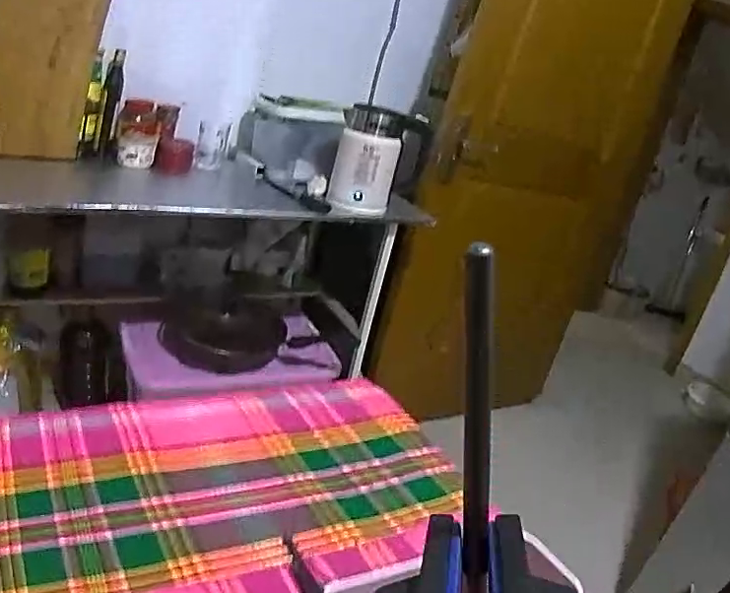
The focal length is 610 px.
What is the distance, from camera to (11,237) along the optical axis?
1.28 metres

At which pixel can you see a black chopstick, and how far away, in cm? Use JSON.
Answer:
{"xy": [482, 376], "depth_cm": 10.4}

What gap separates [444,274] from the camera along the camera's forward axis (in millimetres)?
1715

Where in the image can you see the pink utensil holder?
(353, 586)

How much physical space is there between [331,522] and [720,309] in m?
2.86

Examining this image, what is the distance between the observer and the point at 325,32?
1599mm

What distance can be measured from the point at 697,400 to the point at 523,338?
3.722ft

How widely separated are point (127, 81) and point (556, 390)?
1.98 meters

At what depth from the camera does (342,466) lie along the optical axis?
59.0cm

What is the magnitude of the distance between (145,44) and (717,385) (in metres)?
2.91

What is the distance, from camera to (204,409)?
628 mm

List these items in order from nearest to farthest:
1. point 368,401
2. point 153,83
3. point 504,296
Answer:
point 368,401 < point 153,83 < point 504,296

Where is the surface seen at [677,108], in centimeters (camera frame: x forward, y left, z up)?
(320.2, -182.1, 120.1)

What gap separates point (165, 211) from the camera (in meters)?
1.15

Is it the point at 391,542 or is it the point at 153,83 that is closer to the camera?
the point at 391,542

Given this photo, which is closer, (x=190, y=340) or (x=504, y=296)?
(x=190, y=340)

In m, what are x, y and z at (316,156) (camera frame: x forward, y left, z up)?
(1.500, 0.128, 0.353)

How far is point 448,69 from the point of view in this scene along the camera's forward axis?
1588 mm

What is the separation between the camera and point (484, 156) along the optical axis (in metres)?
1.59
